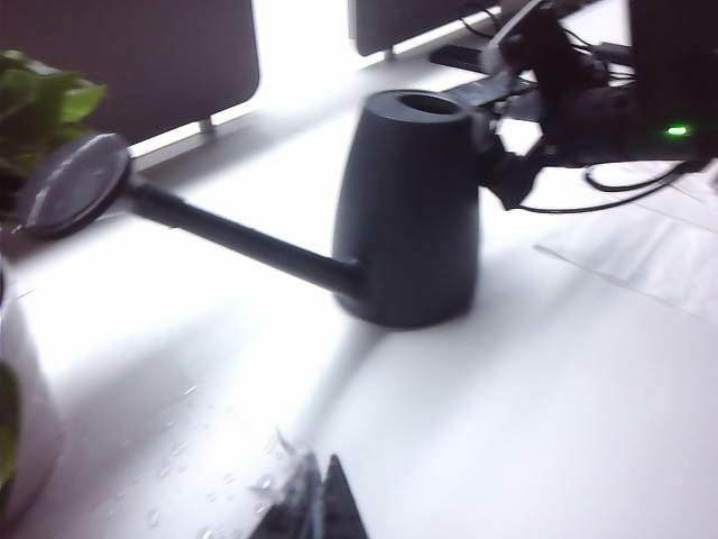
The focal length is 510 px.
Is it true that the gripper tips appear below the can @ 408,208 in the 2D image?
Yes.

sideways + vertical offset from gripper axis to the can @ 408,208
The alignment correction needed for the can @ 408,208 in the tool frame is 3.7 cm to the right and 6.5 cm down.

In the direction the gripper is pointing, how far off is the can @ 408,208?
29.3 cm.

